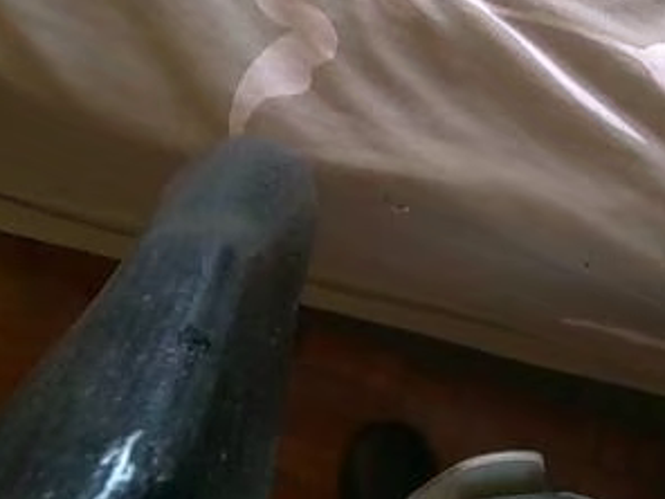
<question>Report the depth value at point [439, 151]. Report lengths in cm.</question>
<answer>30.8 centimeters</answer>
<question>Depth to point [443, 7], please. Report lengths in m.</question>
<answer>0.298 meters</answer>
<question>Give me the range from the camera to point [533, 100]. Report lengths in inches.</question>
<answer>11.8 inches</answer>
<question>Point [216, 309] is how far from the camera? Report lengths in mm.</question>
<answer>69 millimeters</answer>
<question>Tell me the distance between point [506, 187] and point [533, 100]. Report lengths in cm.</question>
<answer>3.2 centimeters</answer>
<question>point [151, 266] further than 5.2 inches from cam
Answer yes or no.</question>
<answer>No</answer>
